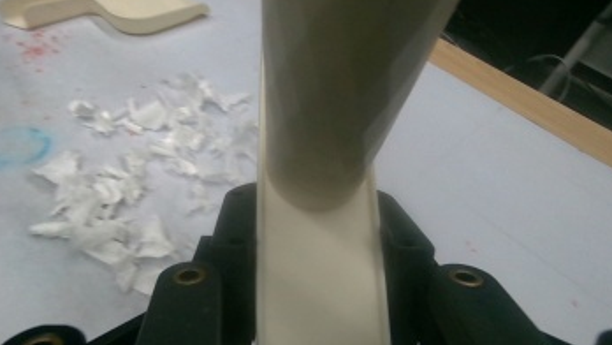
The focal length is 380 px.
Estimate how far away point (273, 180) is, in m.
0.095
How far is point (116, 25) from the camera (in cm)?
39.1
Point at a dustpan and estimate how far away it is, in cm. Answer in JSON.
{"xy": [139, 14], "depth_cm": 41.6}
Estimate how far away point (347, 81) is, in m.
0.064
